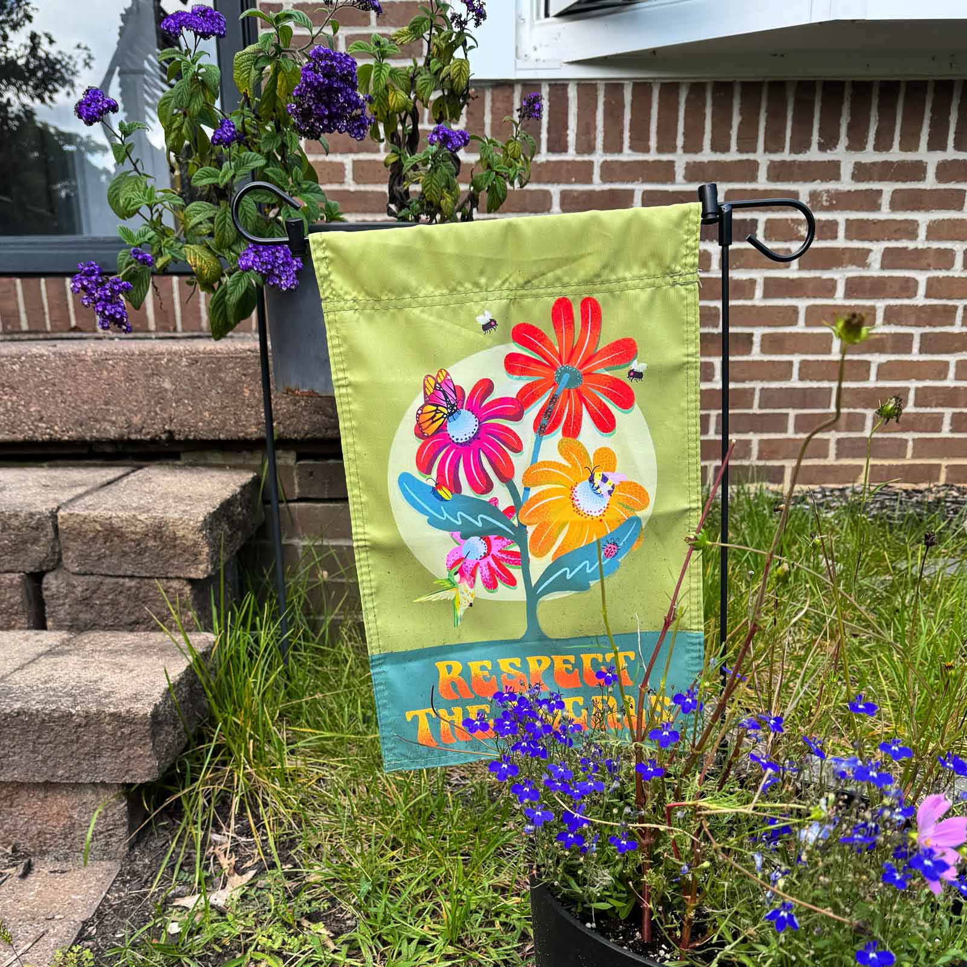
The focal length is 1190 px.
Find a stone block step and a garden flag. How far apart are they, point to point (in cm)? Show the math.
Stone block step: pixel (162, 522), depth ≈ 122.0 cm
Garden flag: pixel (515, 459), depth ≈ 102.1 cm
Gap in the image plane ≈ 36.2 cm
Depth gap = 122.0 − 102.1 = 19.9 cm
Total distance = √(gap in the image plane² + depth gap²) = √(36.2² + 19.9²) = 41.3 cm
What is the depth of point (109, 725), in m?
1.072
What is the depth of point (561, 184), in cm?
150.8
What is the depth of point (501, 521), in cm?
102.8
